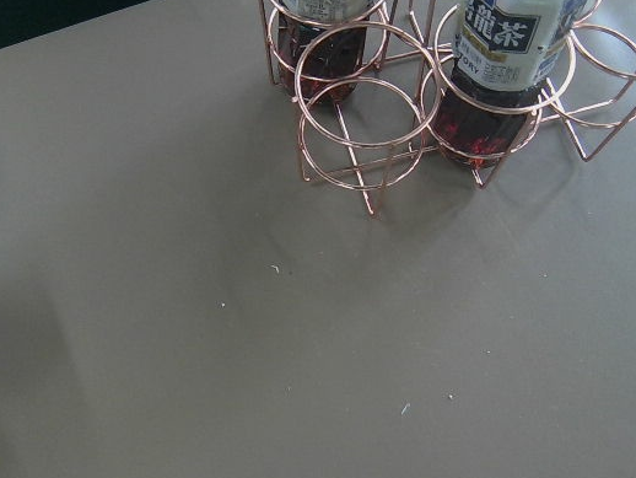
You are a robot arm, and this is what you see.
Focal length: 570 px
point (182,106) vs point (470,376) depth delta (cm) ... 7.1
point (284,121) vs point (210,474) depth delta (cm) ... 8.7
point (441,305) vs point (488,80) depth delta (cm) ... 7.1
